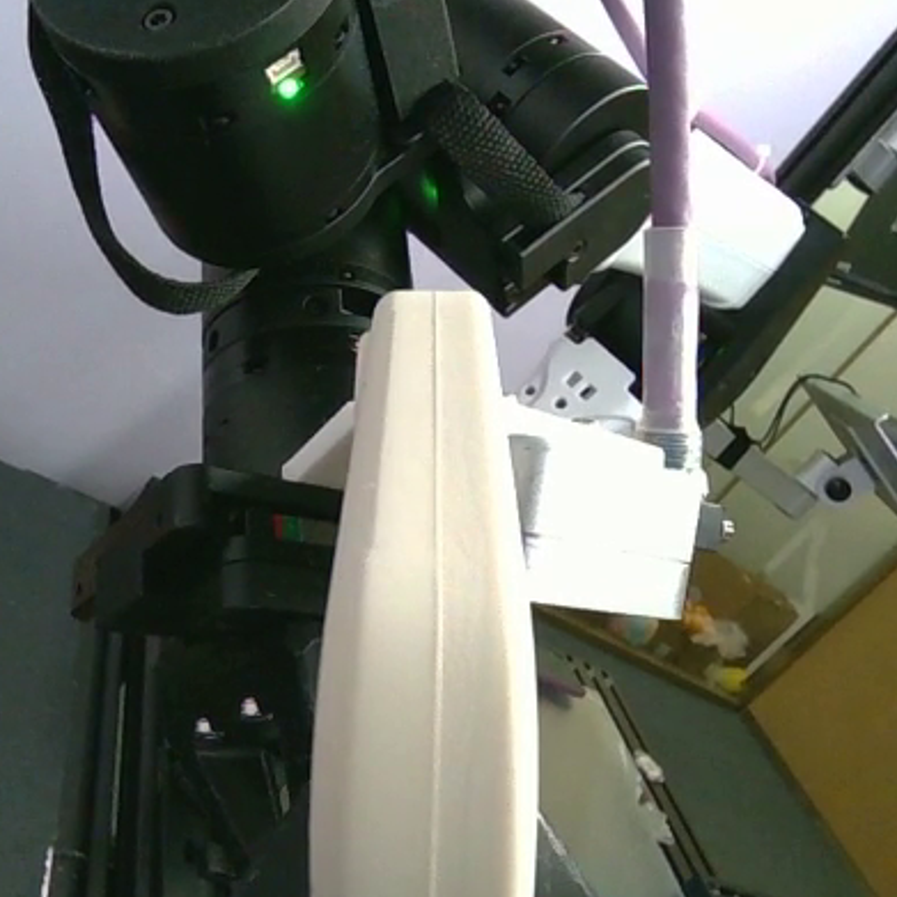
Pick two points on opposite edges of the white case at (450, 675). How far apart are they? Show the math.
True size ≈ 1.5 cm
Edge pixels: (319, 671), (532, 679)
Size in pixels = √((532 − 319)² + (679 − 671)²) = 213 px
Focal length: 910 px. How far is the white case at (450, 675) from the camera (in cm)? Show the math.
Distance from the camera = focal length × true size ÷ size in pixels = 910 × 1.5 ÷ 213 = 6.4 cm
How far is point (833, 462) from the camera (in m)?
0.855
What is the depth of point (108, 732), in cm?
51.4
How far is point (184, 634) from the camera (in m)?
0.190
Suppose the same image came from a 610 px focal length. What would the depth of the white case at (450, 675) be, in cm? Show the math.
Distance from the camera = focal length × true size ÷ size in pixels = 610 × 1.5 ÷ 213 = 4.3 cm
